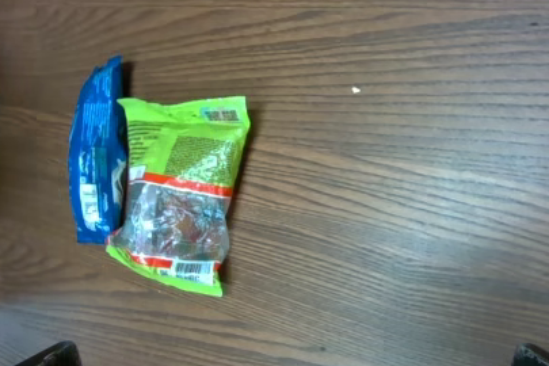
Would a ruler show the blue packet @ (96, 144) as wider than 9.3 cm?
no
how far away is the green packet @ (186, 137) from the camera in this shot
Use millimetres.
Estimated at 395 mm.
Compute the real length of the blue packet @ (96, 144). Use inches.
close to 7.0 in
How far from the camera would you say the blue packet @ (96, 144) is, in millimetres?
That's 424 mm.
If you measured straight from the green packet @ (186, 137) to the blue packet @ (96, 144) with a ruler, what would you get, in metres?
~0.098 m
